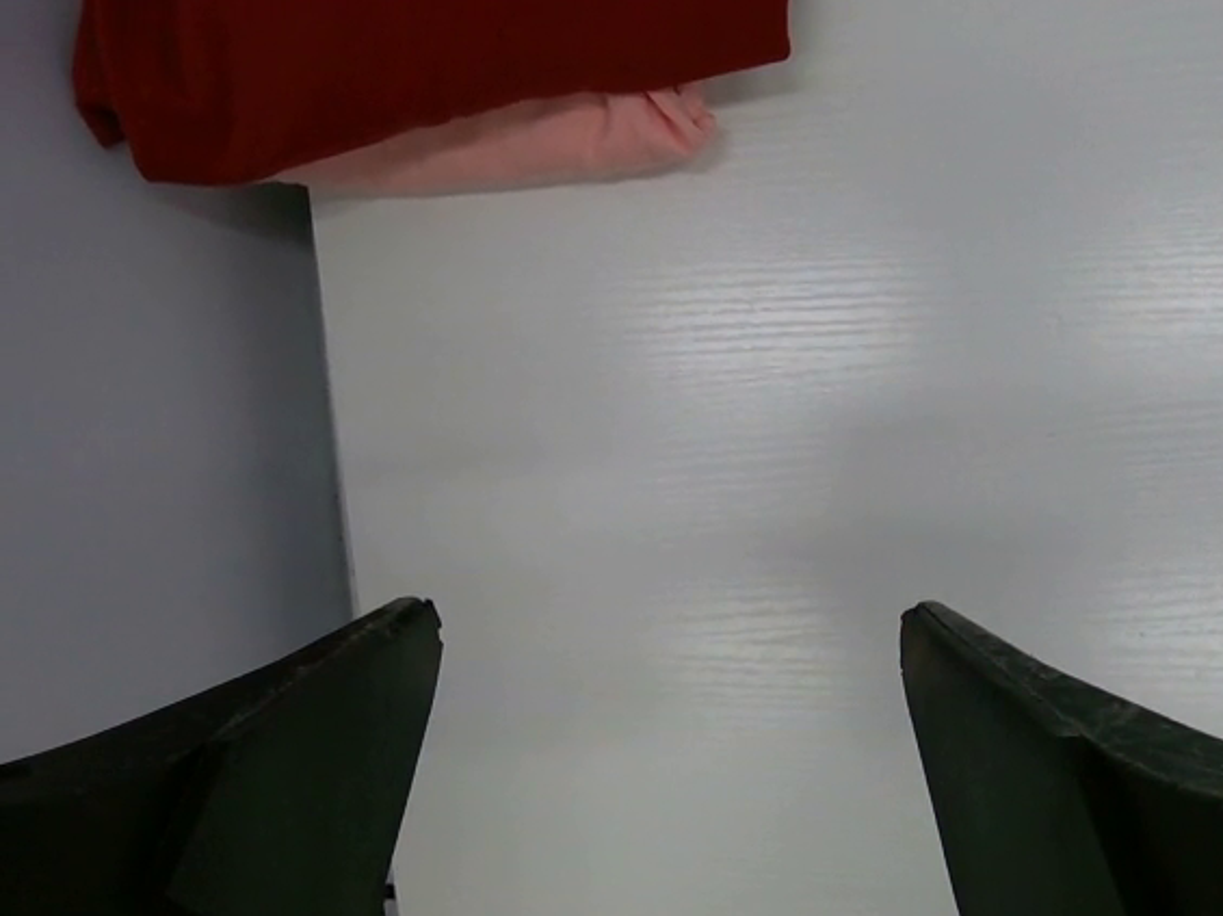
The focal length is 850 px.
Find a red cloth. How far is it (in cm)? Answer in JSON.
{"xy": [232, 83], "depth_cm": 26.9}
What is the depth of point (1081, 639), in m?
0.313
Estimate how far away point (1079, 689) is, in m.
0.098
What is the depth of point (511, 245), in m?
0.329
